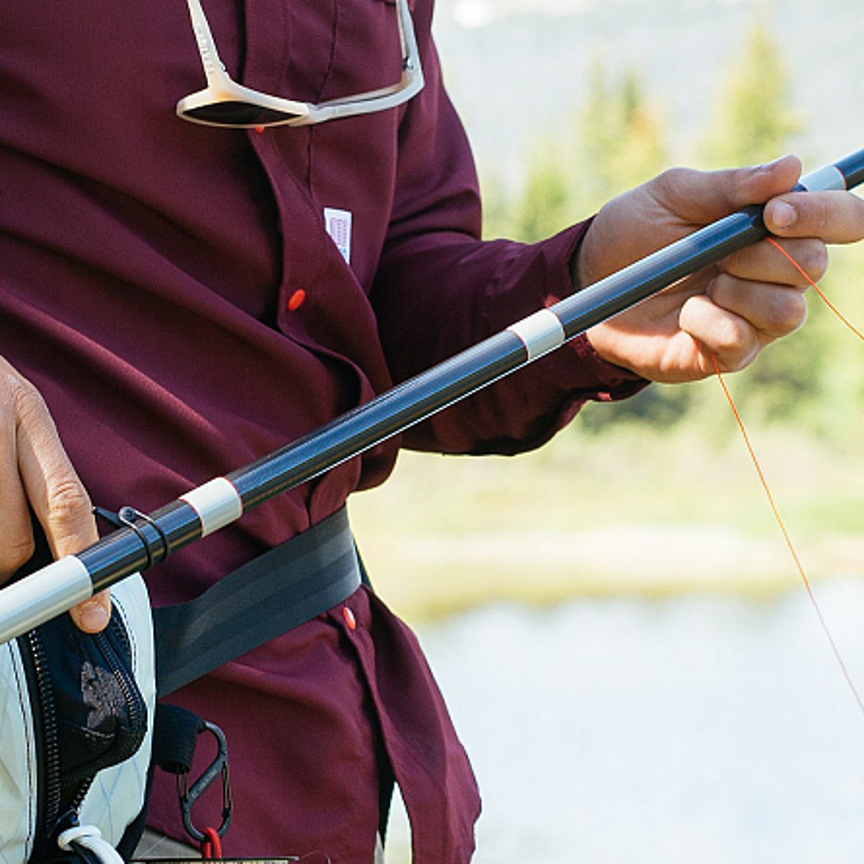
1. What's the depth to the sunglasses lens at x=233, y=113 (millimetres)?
1374 millimetres
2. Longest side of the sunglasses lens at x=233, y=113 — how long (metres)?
0.049 metres
